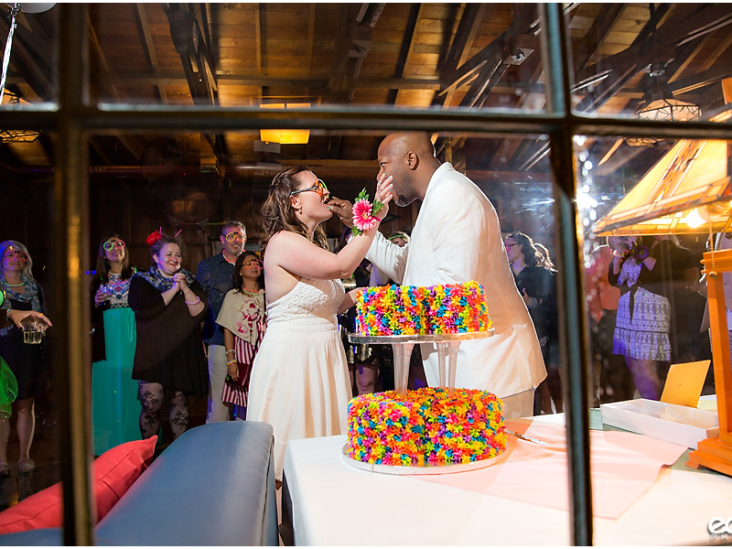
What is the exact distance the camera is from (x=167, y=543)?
1.53ft

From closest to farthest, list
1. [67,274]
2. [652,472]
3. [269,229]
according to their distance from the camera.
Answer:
1. [67,274]
2. [652,472]
3. [269,229]

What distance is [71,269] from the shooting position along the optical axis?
30 centimetres

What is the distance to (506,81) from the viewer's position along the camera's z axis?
2.74 metres

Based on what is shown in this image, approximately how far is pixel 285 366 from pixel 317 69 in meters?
1.75

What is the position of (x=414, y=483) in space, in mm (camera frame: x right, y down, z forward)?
(81, 346, 813)

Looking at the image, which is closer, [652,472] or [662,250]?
[652,472]

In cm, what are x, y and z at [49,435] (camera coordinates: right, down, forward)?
(-195, 99, 310)

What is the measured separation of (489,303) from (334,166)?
1916 mm

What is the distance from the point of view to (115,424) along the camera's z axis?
9.64ft

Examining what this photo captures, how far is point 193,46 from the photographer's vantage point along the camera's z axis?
2.49 m

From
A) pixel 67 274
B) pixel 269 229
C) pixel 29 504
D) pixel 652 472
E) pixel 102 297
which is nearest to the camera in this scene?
pixel 67 274

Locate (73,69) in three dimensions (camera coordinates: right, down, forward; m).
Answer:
(-0.19, -0.13, 0.32)

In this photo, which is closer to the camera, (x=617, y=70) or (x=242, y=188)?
(x=617, y=70)

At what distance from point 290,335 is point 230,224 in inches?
55.6

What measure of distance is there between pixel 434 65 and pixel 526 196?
116 centimetres

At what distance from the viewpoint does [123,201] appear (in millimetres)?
3295

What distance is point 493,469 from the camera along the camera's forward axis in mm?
855

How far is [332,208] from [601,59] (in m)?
1.68

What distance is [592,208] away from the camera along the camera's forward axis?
3.70 meters

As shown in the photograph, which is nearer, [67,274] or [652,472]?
[67,274]

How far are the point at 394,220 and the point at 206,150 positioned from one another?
137 centimetres

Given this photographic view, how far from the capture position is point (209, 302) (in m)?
3.06
